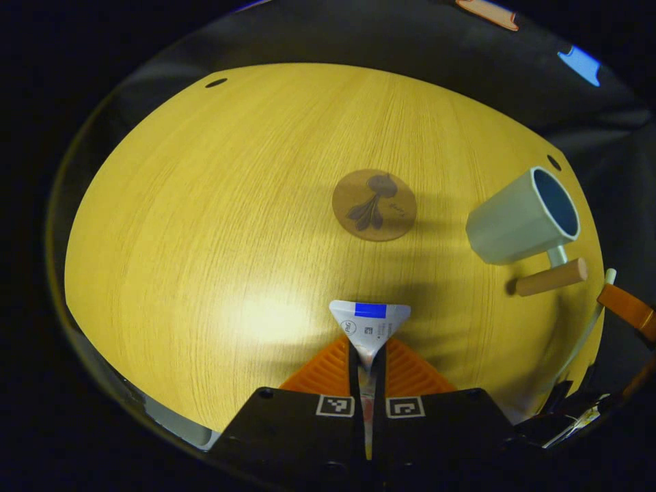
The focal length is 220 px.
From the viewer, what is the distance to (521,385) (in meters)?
0.123

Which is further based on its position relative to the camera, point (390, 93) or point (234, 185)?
point (390, 93)

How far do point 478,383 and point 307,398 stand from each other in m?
0.184

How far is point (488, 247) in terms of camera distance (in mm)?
162

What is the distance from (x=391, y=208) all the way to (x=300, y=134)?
0.152 metres

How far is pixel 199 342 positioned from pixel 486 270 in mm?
283

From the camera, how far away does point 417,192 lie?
0.207m

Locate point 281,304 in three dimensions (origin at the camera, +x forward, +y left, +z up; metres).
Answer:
(0.166, 0.038, -0.051)

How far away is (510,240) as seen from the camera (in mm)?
133

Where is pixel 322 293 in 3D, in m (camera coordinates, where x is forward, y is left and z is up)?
(0.169, 0.005, -0.042)

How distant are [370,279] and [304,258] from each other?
0.057 meters

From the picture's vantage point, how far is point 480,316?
0.160 metres

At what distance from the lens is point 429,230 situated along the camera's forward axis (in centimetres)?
19.1

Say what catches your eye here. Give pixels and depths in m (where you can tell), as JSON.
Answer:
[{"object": "white toothpaste tube", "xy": [370, 323], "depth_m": 0.124}, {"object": "toothbrush", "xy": [609, 276]}, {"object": "pale cup", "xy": [521, 217], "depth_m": 0.114}, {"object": "wooden desktop", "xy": [208, 225], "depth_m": 0.186}, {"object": "round cork coaster", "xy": [374, 204], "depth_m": 0.196}]

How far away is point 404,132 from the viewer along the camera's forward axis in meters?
0.243

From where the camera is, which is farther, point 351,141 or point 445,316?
point 351,141

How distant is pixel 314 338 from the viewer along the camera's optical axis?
15.6 cm

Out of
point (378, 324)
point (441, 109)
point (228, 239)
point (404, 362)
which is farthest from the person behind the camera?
point (441, 109)
